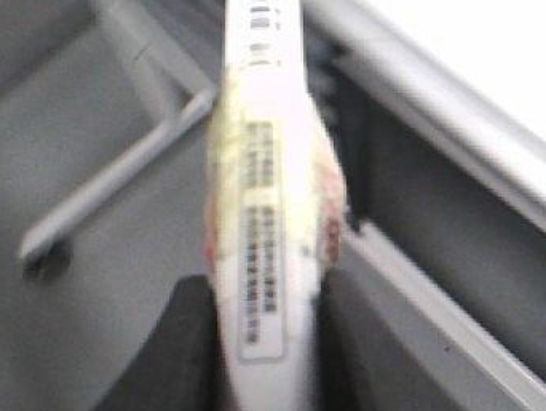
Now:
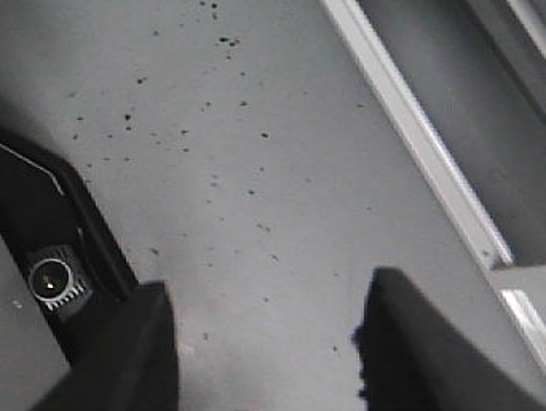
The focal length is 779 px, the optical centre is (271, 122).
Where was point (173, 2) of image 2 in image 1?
hidden
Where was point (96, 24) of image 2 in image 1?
hidden
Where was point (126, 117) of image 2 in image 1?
out of view
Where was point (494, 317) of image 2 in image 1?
out of view
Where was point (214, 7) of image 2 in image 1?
hidden
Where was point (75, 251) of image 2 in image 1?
out of view
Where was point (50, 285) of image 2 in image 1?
out of view
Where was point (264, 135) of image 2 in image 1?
hidden
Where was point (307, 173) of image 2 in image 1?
out of view
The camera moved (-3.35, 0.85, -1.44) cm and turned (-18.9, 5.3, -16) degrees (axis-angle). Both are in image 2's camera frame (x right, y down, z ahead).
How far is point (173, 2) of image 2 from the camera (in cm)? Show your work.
Same point in image 1: hidden, so can't triangulate
Estimated depth: about 112.0 cm
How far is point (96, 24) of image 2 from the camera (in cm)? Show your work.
Same point in image 1: hidden, so can't triangulate
Estimated depth: about 111.1 cm
